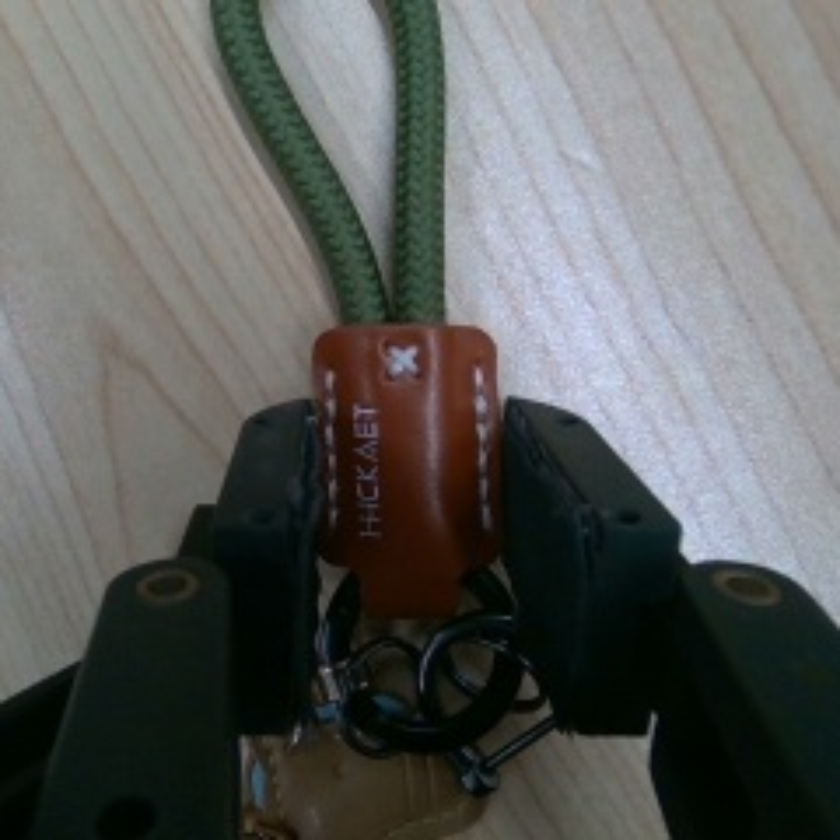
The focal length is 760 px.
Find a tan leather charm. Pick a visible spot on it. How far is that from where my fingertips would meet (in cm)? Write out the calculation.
Where the fingertips would meet: at (404, 477), depth ≈ 11.2 cm
Tan leather charm: at (404, 376), depth ≈ 8.5 cm
Forward = object depth − fingertip depth = 8.5 − 11.2 = -2.7 cm
Right of the fingertips ≈ -0.2 cm
Down from the fingertips ≈ -1.3 cm
Total distance = √(forward² + right² + down²) = √((-2.7)² + (-0.2)² + (-1.3)²) = 3.0 cm
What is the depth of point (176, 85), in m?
0.112
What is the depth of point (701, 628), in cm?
6.5
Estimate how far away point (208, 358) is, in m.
0.112
